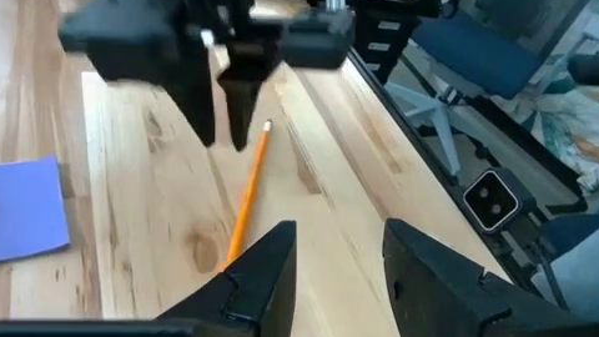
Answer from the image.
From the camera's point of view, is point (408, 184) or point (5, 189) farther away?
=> Point (408, 184).
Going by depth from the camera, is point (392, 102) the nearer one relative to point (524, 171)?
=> Yes.
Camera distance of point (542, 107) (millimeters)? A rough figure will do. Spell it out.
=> Two thousand one hundred forty-nine millimetres.
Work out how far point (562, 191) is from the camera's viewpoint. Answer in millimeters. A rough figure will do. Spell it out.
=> One thousand nine hundred ninety-three millimetres.
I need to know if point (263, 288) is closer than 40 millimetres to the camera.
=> No.
